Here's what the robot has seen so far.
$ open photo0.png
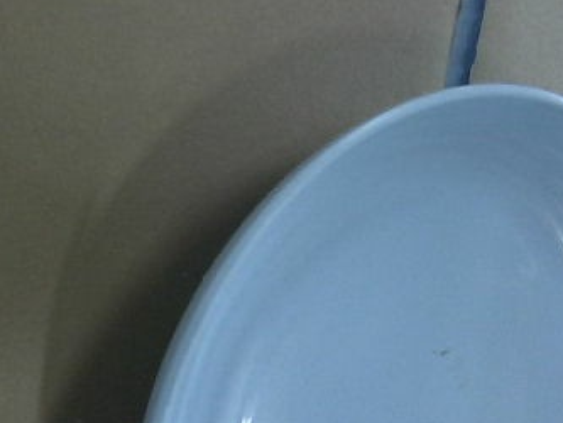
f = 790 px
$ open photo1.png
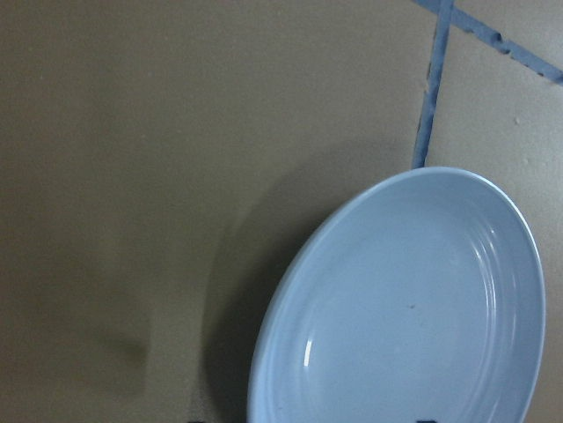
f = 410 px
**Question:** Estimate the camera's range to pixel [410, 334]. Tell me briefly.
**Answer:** Roughly 23.0 centimetres from the viewpoint.

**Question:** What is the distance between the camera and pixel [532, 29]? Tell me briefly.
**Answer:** Maybe 26.4 centimetres.

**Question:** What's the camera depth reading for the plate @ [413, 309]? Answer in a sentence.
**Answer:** The depth is 23.0 centimetres.

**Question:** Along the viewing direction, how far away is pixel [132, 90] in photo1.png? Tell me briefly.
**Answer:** Around 15.4 centimetres.

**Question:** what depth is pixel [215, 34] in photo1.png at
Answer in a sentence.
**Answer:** Pixel [215, 34] in photo1.png sits about 16.7 centimetres away.

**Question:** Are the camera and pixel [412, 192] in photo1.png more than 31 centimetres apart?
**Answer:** no

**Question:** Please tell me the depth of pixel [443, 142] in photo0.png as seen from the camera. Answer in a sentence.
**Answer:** Its depth is about 21.4 centimetres.

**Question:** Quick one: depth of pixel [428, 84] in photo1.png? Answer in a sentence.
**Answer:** It's roughly 22.5 centimetres from the lens.

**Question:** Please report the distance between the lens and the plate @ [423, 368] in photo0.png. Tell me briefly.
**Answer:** 23.4 centimetres.

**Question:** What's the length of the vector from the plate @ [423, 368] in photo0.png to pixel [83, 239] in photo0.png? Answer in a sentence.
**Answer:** I'd say 11.1 centimetres.

